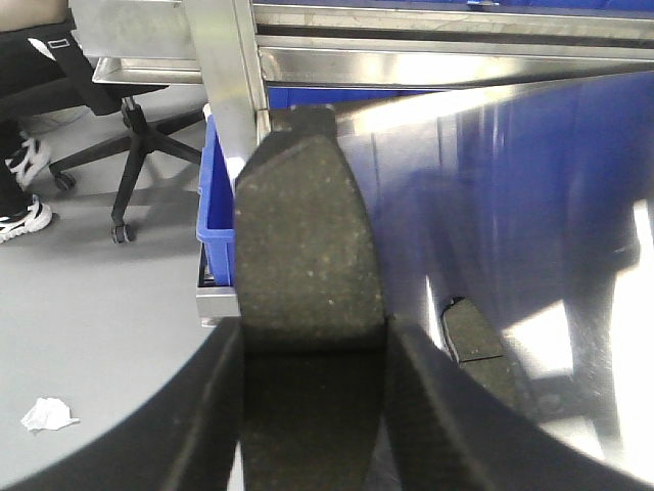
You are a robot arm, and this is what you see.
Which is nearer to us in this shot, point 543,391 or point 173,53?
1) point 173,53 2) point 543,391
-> 2)
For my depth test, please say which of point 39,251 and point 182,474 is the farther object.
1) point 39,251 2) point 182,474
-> 1)
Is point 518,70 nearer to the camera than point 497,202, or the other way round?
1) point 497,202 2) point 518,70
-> 1)
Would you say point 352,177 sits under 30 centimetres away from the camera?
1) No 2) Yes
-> 2)
